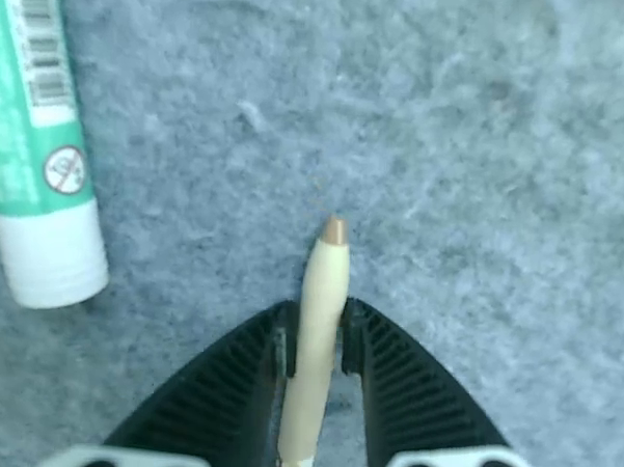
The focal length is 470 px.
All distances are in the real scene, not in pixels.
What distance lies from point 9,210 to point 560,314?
12.7 centimetres

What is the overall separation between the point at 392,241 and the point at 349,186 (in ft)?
0.058

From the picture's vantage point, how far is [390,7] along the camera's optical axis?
3.66 inches

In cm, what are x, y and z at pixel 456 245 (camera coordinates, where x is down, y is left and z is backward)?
(0.3, -3.5, -11.2)

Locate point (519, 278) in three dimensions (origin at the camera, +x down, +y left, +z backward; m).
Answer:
(0.011, -0.051, -0.114)

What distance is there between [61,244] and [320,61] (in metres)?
0.066

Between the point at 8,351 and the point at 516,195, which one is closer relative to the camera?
the point at 516,195

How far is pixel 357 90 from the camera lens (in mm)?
100

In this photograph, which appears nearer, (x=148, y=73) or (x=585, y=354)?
(x=148, y=73)

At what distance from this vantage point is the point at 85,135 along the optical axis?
10.7 cm

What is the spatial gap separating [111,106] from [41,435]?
0.103 m

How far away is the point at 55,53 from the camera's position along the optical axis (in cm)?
9.0

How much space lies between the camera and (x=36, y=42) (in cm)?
8.6

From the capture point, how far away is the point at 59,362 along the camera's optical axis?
132 mm

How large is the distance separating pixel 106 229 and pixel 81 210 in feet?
0.050

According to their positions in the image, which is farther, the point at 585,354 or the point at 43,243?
the point at 585,354

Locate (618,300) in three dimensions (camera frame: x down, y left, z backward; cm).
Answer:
(1.7, -7.7, -11.5)

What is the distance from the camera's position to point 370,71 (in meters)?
0.098

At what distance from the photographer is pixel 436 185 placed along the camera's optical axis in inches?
4.19

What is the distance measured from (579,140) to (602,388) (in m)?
0.070

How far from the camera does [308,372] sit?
4.63 inches
